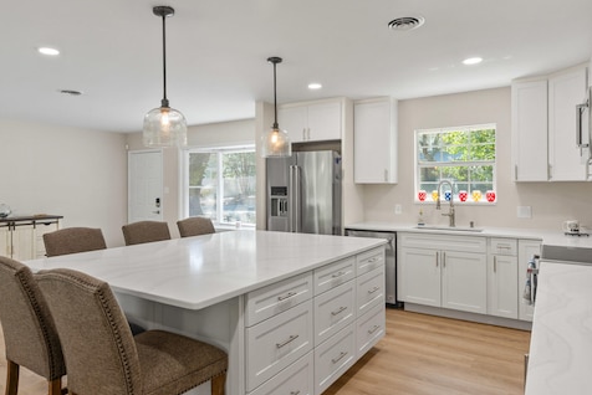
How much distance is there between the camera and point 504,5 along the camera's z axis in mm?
2364

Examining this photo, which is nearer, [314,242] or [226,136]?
[314,242]

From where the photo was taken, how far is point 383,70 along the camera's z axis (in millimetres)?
3600

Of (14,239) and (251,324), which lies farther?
(14,239)

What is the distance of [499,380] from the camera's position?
9.18ft

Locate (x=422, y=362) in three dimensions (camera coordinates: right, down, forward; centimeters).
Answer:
(94, 124, 307)

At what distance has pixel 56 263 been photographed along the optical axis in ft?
7.32

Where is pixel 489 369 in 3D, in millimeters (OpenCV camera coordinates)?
(1384, 1238, 2969)

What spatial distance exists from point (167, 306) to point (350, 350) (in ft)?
4.46

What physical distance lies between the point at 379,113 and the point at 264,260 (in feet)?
9.50

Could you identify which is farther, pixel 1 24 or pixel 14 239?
pixel 14 239

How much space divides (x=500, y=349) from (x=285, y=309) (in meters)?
2.23

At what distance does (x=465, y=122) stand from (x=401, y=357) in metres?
2.68

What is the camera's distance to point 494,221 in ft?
14.4

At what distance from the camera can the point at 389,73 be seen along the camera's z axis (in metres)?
3.73

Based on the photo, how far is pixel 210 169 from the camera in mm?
6649

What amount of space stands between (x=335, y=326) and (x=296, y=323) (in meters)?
0.50

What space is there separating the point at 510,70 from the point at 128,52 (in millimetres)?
3248

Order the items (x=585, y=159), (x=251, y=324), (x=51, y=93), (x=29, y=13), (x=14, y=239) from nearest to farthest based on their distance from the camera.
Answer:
(x=251, y=324)
(x=29, y=13)
(x=585, y=159)
(x=51, y=93)
(x=14, y=239)

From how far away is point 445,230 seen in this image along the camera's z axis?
415 centimetres

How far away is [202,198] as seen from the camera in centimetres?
676

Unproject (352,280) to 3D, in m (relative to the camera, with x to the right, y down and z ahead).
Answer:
(0.39, 0.57, 2.80)

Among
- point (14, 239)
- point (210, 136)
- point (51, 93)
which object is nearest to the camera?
point (51, 93)
